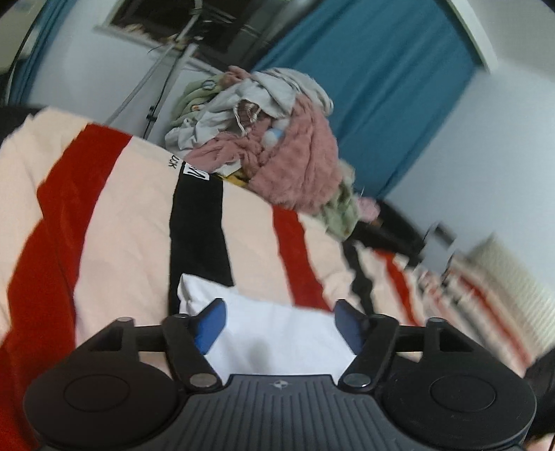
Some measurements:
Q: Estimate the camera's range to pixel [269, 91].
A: 1041 millimetres
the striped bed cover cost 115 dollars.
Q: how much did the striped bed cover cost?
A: 115 dollars
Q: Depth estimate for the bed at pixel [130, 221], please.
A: 284 millimetres
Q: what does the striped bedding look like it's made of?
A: it looks like it's made of soft woven fabric.
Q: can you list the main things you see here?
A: there's a striped bed cover, a crumpled white cloth, a pile of clothes or fabric, a blue curtain, a thin metal pole and two black gripper fingers.
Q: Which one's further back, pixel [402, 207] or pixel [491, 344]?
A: pixel [402, 207]
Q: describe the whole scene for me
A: a black two-fingered gripper is over a bed with a red, black and cream striped cover, with a crumpled white cloth right by its fingers. further back there's a heap of pink, grey and greenish fabric. a blue curtain hangs behind it against pale walls.
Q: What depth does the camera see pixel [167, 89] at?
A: 1024 millimetres
